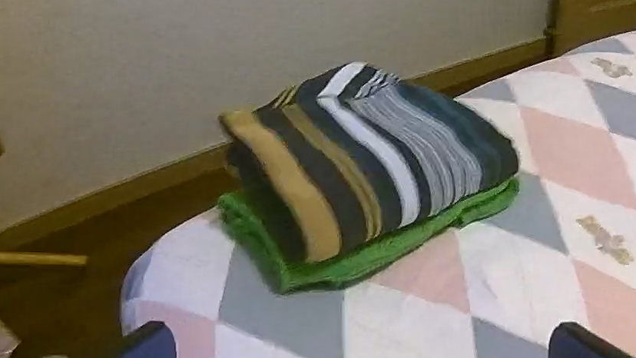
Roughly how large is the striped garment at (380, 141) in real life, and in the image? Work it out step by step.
Real span ≈ 27.7 cm
Edges: (247, 199), (464, 106)
Apparent span = √((464 − 247)² + (199 − 106)²) = 236 px
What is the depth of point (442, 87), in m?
2.018
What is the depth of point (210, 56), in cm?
151.6
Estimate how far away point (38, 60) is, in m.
1.253
